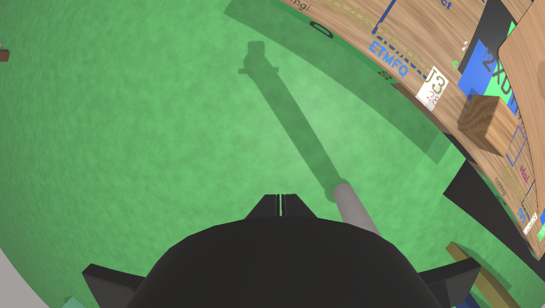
Work out how far the cube at column 489, row 124 is from the camera's viewpoint. 0.155 metres
How far is pixel column 75, row 252 from where the picture was taken? 1.260 metres
Compute the depth of pixel column 259, row 90 in camera coordinates. 0.882 metres
Estimate depth: pixel column 466, row 111. 0.194 metres
quick q: pixel column 105, row 65 farther from cam than pixel column 150, row 252? (yes/no) no
How far away from the viewer does pixel column 469, row 217 sit? 0.942 metres
Please tell me the depth of pixel column 121, row 122 as seen from the camera. 0.960 metres
